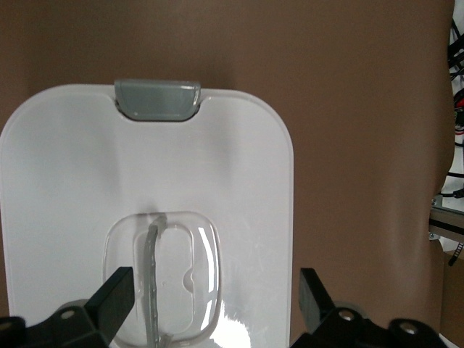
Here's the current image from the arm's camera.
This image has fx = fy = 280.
Q: side-to-side offset of the lid at x=90, y=174 from fingertips
Use inches. Just the number. Use signs: + is right.
A: -4.0
Q: Given the gripper's current pointing direction, how far ahead of the fingertips is the lid at x=90, y=174? Use inches. Just the number.
A: 2.3
